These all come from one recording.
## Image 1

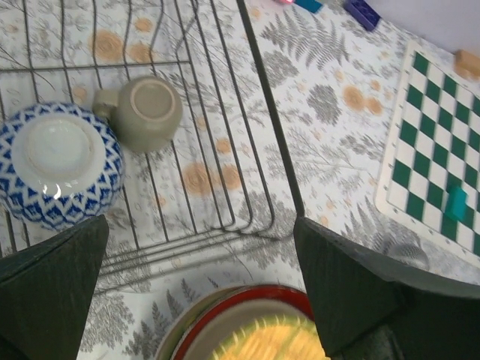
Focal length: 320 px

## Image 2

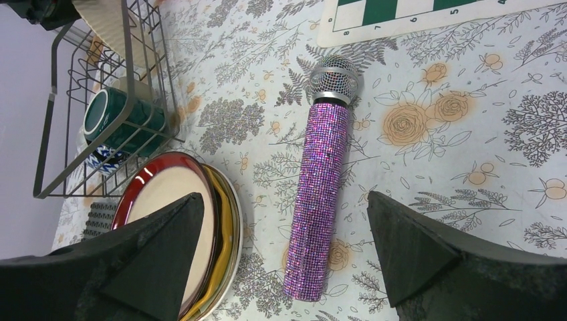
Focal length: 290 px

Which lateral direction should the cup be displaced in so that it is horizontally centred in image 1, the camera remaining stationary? Right
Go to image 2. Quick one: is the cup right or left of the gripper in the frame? Left
